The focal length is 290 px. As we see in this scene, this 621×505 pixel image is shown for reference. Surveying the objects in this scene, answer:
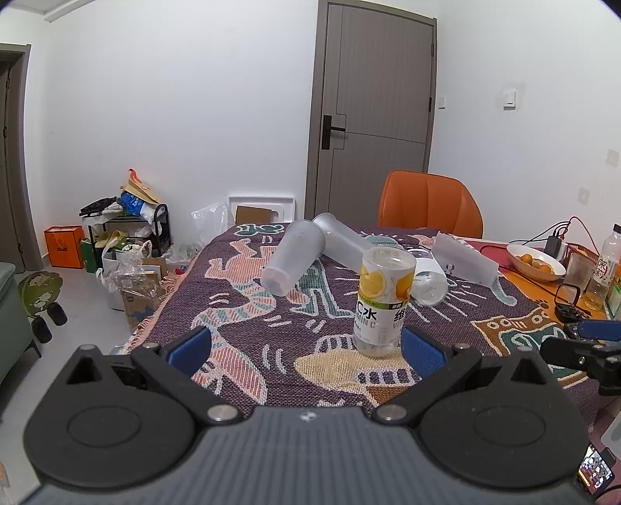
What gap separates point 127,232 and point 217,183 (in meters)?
0.748

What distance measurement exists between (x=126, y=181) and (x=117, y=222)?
301 millimetres

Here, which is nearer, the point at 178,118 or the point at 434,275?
the point at 434,275

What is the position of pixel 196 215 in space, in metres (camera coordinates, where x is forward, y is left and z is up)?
(1.698, 0.696, 0.267)

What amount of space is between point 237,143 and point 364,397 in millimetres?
1773

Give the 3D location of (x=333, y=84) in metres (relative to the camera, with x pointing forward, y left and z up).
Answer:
(1.603, -0.161, 1.107)

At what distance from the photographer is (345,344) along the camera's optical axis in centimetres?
34.9

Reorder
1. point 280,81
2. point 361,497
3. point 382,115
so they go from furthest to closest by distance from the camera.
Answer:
point 382,115 → point 280,81 → point 361,497

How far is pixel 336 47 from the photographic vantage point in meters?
1.493

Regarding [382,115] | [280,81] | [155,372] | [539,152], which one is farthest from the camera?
[382,115]

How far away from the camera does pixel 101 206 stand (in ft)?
5.260

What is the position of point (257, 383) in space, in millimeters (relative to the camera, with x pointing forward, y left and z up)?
(279, 53, -131)

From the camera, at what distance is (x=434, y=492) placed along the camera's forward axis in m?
0.034

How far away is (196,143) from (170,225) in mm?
604

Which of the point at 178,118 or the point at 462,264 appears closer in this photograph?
the point at 462,264

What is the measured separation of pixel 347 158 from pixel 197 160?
989 millimetres

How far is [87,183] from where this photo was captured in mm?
1672

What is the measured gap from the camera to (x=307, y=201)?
75.19 inches

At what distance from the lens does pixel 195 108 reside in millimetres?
1594

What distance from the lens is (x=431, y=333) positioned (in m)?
0.372

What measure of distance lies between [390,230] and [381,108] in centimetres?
131.5

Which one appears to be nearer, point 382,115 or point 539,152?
point 539,152

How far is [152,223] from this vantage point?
164.4cm
